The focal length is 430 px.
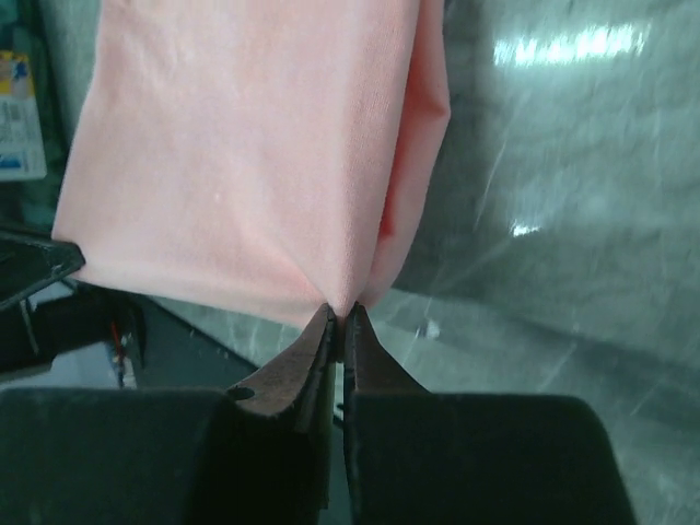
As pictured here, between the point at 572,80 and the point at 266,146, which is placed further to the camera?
the point at 266,146

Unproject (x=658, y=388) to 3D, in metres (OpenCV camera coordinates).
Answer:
(0.089, 0.038, 0.126)

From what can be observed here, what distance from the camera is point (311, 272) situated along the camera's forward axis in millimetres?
155

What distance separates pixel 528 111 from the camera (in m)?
0.134

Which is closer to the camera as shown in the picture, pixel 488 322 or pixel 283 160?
pixel 488 322

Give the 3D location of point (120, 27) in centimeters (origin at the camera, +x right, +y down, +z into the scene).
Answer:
(-14.1, -13.8, 25.2)

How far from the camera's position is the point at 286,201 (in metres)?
0.178

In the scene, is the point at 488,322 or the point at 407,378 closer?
the point at 407,378

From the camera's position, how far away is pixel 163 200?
0.227 metres

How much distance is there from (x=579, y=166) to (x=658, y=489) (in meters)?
0.103

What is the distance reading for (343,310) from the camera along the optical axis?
137 mm

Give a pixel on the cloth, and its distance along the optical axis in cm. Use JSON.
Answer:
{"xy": [252, 152], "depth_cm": 20.0}

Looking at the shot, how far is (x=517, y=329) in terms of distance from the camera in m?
0.153

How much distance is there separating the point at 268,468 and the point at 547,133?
12.4cm

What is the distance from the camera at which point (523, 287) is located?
14.8 centimetres

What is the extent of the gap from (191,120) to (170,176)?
0.032m

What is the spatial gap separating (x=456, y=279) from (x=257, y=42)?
139mm

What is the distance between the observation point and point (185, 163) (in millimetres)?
225
